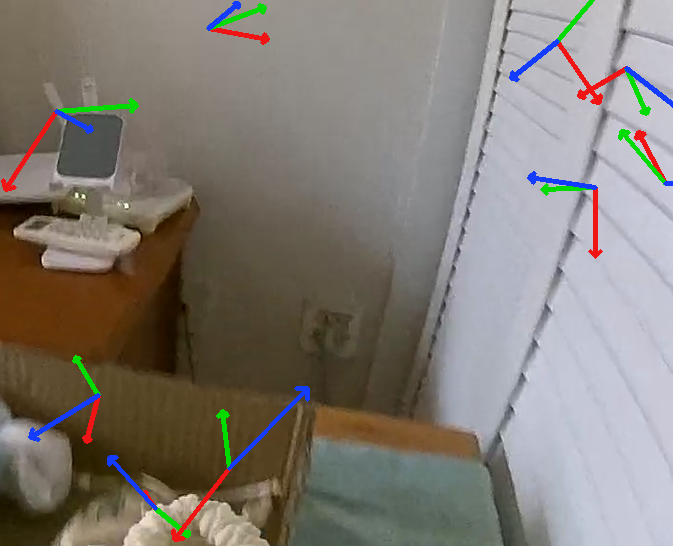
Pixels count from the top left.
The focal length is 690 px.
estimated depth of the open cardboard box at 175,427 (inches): 13
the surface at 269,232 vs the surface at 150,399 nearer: surface at 150,399
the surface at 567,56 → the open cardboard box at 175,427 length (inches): 17
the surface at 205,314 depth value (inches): 40
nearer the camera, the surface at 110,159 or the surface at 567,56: surface at 567,56
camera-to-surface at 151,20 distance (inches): 33
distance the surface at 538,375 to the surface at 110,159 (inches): 19
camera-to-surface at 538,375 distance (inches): 17
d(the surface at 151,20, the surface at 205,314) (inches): 17
